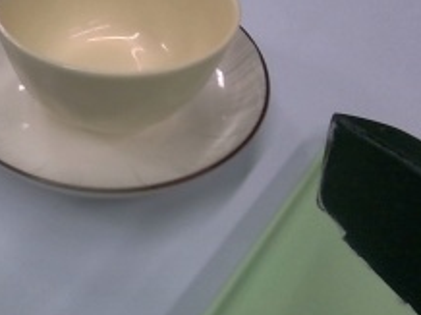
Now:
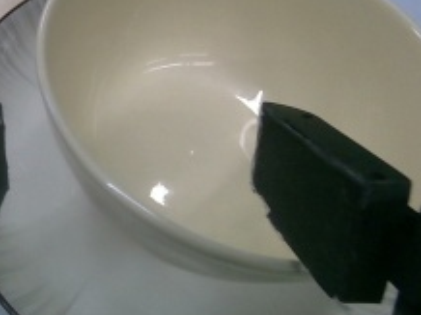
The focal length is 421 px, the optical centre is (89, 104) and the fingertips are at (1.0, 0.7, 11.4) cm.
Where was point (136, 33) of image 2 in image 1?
[58, 15]
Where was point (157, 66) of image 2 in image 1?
[76, 34]
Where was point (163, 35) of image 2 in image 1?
[77, 15]
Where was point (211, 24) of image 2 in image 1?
[108, 2]
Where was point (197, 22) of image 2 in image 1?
[98, 2]
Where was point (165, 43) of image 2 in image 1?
[78, 17]
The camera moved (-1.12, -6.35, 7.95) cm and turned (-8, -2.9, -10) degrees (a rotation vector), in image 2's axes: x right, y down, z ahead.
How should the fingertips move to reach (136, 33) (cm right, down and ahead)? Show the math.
Match in image 1: (58, 15)
Lens distortion: small
Corrected for the turn = (58, 15) rotated by (8, 2.9, 10) degrees = (100, -51)
Disparity in y = -51 - 33 = -84 px
Pixels from centre = -51 - 104 = -155 px
Depth = (focal length * move down - pixels from centre * move ahead) / disparity = (421 * (-6.35) - (-155) * 7.95) / (-84) = (-2673.35 - (-1232.25)) / (-84) = -1441.1 / (-84) = 17.2 cm
Right of the camera = (x - centre x) * depth / focal length = (136 - 89) * 17.2 / 421 = 1.9 cm
Down from the camera = (y - centre y) * depth / focal length = (33 - 104) * 17.2 / 421 = -2.9 cm
From the fingertips = (right, down, depth) - fingertips = (1.9, -2.9, 17.2) - (1.0, 0.7, 11.4) = (0.9, -3.6, 5.8) cm
Is that point where the fingertips would close? no
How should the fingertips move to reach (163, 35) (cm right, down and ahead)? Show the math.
Match in image 1: (77, 15)
Lens distortion: small
Corrected for the turn = (77, 15) rotated by (8, 2.9, 10) degrees = (120, -47)
Disparity in y = -47 - 35 = -82 px
Pixels from centre = -47 - 104 = -151 px
Depth = (focal length * move down - pixels from centre * move ahead) / disparity = (421 * (-6.35) - (-151) * 7.95) / (-82) = (-2673.35 - (-1200.45)) / (-82) = -1472.9 / (-82) = 18.0 cm
Right of the camera = (x - centre x) * depth / focal length = (163 - 89) * 18.0 / 421 = 3.2 cm
Down from the camera = (y - centre y) * depth / focal length = (35 - 104) * 18.0 / 421 = -3.0 cm
From the fingertips = (right, down, depth) - fingertips = (3.2, -3.0, 18.0) - (1.0, 0.7, 11.4) = (2.2, -3.7, 6.6) cm
Is that point where the fingertips would close? no
